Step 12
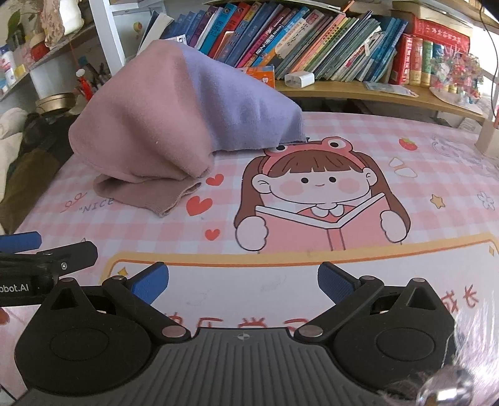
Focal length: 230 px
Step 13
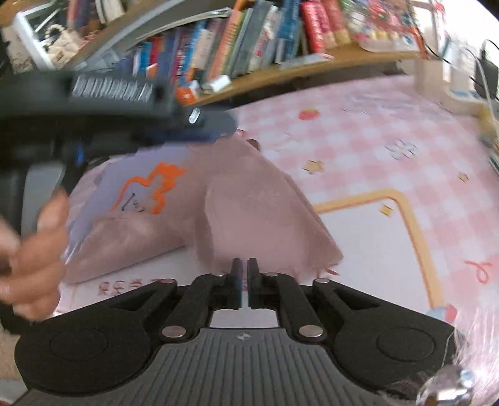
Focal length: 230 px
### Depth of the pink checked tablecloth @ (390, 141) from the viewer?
around 255 mm

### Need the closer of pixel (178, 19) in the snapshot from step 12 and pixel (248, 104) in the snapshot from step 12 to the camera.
pixel (248, 104) in the snapshot from step 12

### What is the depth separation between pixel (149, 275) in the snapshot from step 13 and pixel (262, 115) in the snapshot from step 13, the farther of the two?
around 155 mm

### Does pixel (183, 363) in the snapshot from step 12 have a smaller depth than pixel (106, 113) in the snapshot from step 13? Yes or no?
yes

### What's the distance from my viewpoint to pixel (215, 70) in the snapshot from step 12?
around 255 mm

